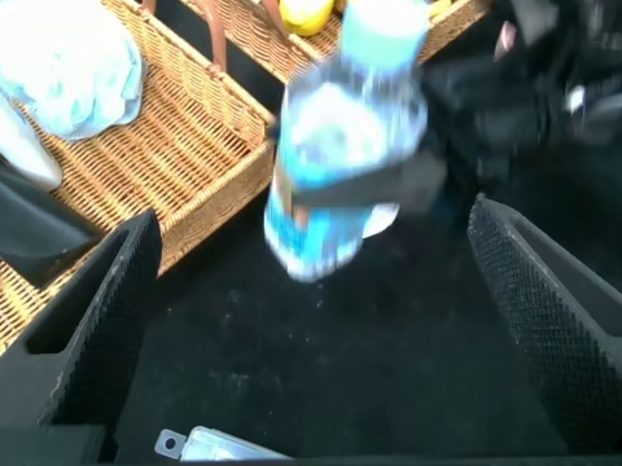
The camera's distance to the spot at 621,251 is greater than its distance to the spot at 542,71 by 19.8 cm.
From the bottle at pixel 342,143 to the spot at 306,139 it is 1.7 cm.
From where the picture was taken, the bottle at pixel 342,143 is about 18.8 cm away.
